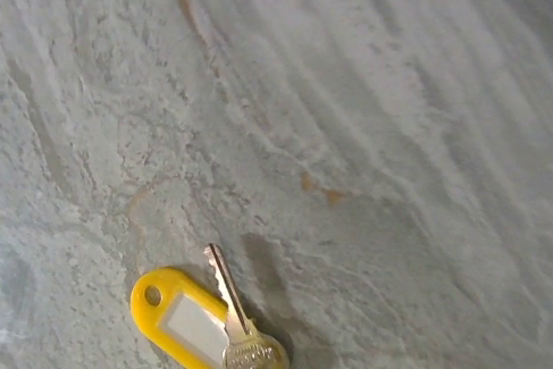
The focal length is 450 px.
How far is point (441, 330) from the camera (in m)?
0.106
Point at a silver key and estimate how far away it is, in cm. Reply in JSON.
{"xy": [257, 362], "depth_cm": 11.7}
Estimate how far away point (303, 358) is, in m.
0.118
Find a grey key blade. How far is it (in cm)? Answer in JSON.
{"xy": [236, 323], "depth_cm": 11.8}
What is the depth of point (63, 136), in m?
0.129
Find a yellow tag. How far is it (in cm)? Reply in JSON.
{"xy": [176, 312], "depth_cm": 12.5}
